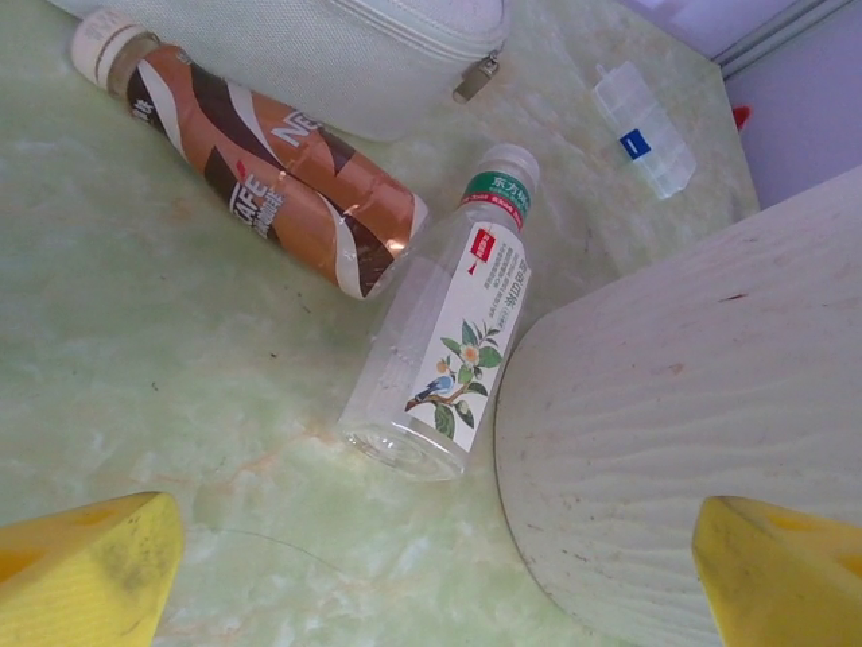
The bottle located at (288, 178) is approximately 4.5 centimetres in width.
At its longest, the bottle located at (288, 178) measures roughly 16.2 centimetres.
